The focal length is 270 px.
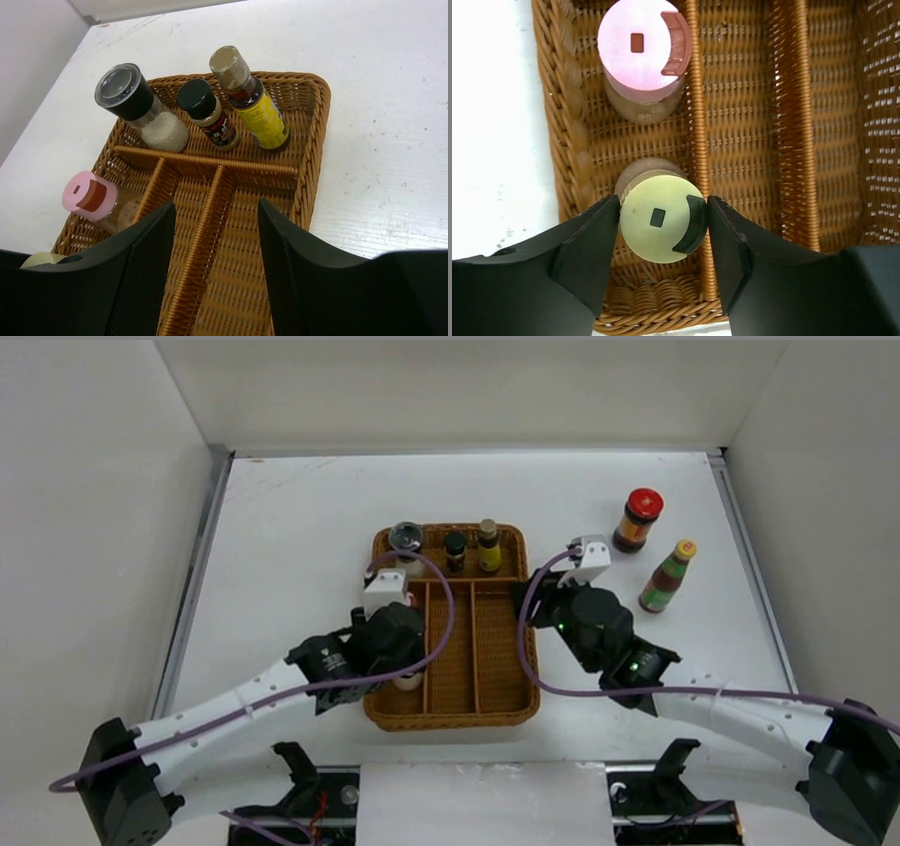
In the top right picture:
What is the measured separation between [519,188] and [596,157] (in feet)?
0.246

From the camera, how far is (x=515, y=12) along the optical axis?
9.01 inches

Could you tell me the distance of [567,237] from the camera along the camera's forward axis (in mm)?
88

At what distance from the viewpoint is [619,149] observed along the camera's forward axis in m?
0.243

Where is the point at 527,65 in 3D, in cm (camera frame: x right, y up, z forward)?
(-12.4, 9.1, 23.4)

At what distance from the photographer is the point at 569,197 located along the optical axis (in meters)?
0.190

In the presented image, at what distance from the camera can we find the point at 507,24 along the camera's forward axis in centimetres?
22.9

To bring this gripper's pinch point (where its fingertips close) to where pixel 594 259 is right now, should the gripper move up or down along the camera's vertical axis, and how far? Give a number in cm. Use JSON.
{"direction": "down", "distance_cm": 1.8}

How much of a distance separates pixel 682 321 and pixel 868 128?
24.3 centimetres

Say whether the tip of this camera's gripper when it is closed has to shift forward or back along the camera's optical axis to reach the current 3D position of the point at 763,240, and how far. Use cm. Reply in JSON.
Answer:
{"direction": "back", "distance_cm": 6.7}

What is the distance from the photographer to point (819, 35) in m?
0.255

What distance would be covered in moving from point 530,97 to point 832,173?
0.292 m

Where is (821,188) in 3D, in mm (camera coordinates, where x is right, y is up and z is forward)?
(148, -17, 268)

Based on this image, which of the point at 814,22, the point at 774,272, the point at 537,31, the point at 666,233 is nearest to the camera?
the point at 774,272

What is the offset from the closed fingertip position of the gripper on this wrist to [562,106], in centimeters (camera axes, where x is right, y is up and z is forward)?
(-7.0, 6.1, 3.6)

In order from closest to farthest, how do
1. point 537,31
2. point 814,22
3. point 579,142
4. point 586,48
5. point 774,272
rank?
point 774,272
point 537,31
point 579,142
point 586,48
point 814,22

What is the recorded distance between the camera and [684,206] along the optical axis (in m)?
0.141

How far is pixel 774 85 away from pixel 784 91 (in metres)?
0.016

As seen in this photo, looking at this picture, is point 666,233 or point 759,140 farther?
point 759,140

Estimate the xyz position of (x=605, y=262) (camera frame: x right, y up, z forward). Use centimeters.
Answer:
(-3.0, -4.1, 12.3)

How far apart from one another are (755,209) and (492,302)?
239 millimetres

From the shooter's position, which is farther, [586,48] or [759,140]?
[759,140]

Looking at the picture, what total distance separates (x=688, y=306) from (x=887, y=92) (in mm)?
250

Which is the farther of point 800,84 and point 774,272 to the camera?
point 800,84

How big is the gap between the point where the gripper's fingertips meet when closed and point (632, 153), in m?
0.104

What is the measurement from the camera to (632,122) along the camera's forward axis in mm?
230

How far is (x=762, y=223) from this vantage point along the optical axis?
262 mm
